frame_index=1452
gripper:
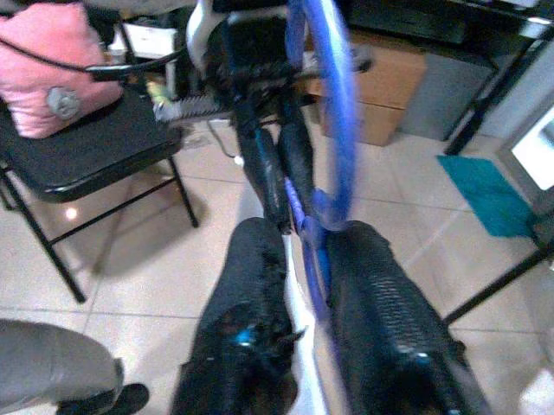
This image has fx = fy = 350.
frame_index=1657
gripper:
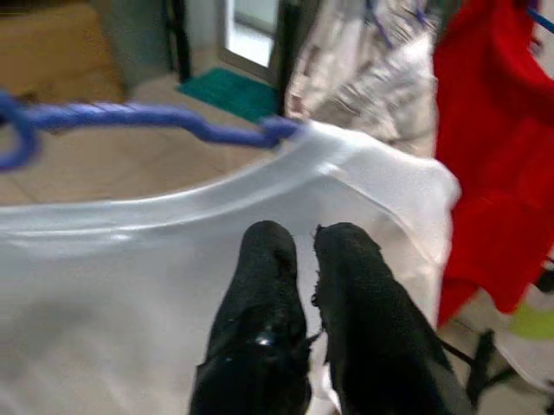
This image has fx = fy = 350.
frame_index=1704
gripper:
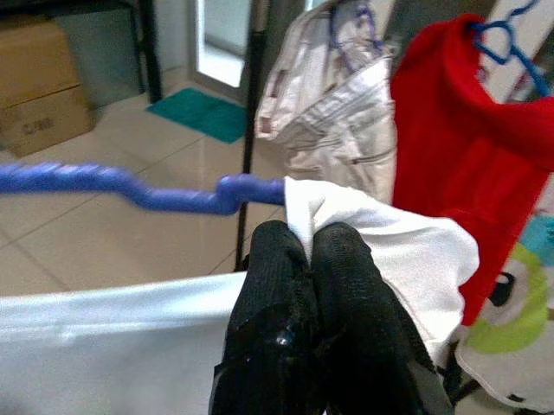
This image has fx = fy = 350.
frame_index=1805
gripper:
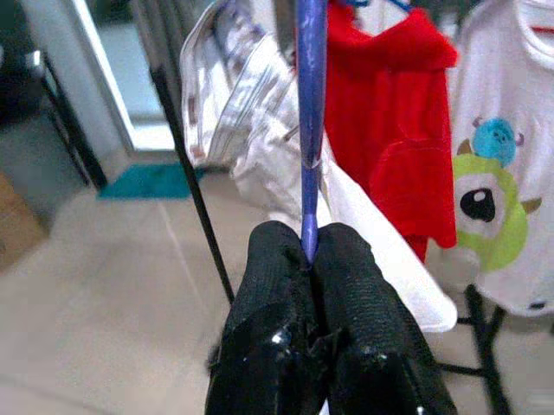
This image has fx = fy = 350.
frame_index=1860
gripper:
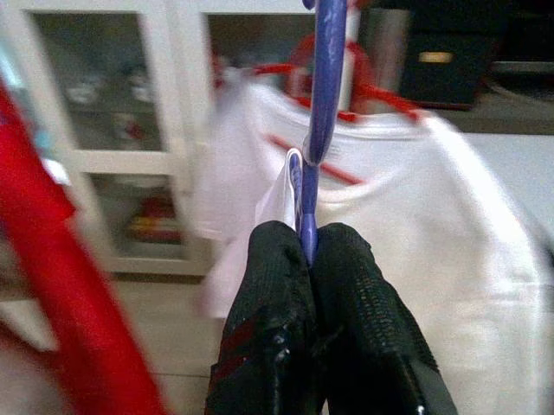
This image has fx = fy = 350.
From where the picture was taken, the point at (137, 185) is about 105.5 cm away.
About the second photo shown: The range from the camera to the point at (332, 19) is 62.2 cm.
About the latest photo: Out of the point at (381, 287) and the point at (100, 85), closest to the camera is the point at (381, 287).
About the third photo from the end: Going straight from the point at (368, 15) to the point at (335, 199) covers 52.5 cm.
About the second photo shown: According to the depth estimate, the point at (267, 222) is 9.6 cm from the camera.
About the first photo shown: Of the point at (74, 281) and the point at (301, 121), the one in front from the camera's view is the point at (301, 121).
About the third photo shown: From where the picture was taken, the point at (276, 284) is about 6.4 cm away.
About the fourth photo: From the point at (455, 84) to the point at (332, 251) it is 64.7 cm.
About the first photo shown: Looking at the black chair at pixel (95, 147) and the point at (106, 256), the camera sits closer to the black chair at pixel (95, 147).
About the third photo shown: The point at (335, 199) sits 9.8 cm from the camera.
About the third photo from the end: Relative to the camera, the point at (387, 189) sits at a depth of 49.2 cm.
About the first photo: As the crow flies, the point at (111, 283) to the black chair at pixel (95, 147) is 39.2 cm.
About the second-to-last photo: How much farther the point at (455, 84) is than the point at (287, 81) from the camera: 14.9 cm.
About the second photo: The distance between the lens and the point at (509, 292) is 49.1 cm.
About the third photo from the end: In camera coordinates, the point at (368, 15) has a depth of 52.3 cm.
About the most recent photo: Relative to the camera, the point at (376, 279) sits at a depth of 6.6 cm.
